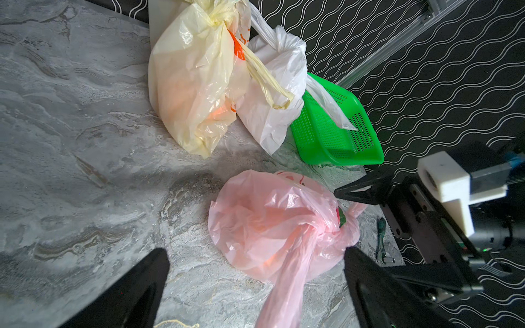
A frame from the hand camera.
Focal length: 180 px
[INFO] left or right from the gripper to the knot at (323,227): right
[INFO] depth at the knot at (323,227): 21.3 cm
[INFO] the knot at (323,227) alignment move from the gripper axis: right 7.5 cm; down 7.8 cm
